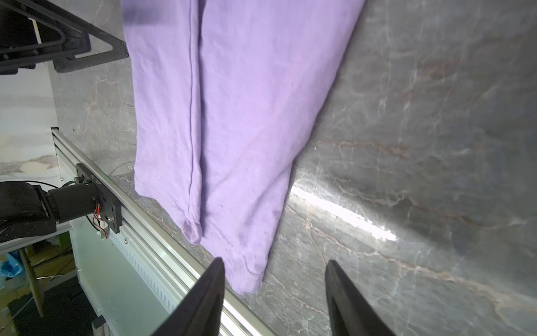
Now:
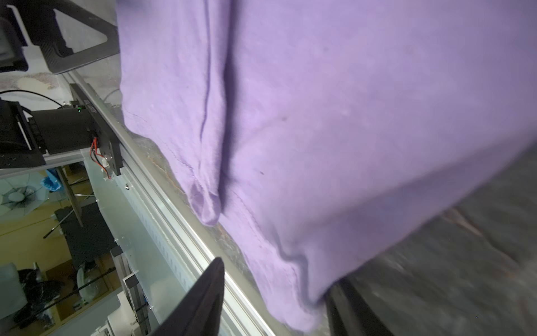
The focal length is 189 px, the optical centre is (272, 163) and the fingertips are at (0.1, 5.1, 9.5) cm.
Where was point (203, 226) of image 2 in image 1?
[190, 252]
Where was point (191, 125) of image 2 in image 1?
[183, 186]
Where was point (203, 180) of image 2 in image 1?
[191, 216]
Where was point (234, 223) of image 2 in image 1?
[210, 240]
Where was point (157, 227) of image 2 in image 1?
[153, 269]
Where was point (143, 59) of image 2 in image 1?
[153, 152]
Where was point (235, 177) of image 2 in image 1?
[209, 211]
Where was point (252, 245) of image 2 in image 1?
[221, 250]
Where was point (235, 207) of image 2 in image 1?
[210, 230]
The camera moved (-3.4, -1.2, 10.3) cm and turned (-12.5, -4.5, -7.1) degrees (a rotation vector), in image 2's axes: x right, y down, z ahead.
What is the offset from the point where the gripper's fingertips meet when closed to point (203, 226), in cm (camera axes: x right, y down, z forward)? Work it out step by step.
Match in image 1: (190, 252)
Lens distortion: small, but non-square pixels can throw off triangulation
Depth ≈ 17.3 cm
Right of the camera ≈ -6.4 cm
Down from the camera ≈ 5.4 cm
Offset = (right, down, depth) − fingertips = (-6.4, 5.4, 17.3) − (0.1, 5.1, 9.5) = (-6.5, 0.3, 7.8) cm
Is that point where the fingertips would close? no
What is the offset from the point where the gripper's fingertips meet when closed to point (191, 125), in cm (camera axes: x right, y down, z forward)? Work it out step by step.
Match in image 1: (183, 186)
Lens distortion: small, but non-square pixels can throw off triangulation
Depth ≈ 10.7 cm
Right of the camera ≈ -4.6 cm
Down from the camera ≈ -2.0 cm
Offset = (right, down, depth) − fingertips = (-4.6, -2.0, 10.7) − (0.1, 5.1, 9.5) = (-4.7, -7.1, 1.2) cm
Is that point where the fingertips would close? no
